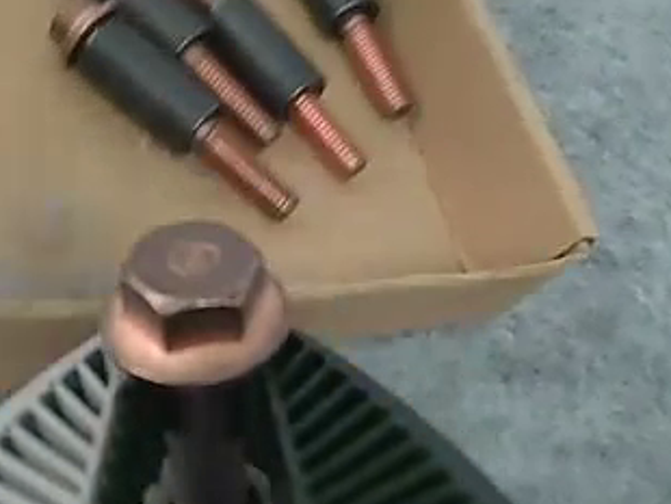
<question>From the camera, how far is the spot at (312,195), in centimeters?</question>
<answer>About 31.0cm from the camera.</answer>
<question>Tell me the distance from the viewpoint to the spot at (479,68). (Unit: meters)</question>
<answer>Maybe 0.305m.</answer>
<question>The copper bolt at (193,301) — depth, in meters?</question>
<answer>Roughly 0.109m.</answer>
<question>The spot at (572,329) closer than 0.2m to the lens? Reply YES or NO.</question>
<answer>NO.</answer>
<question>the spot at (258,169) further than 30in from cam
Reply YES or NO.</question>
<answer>NO.</answer>
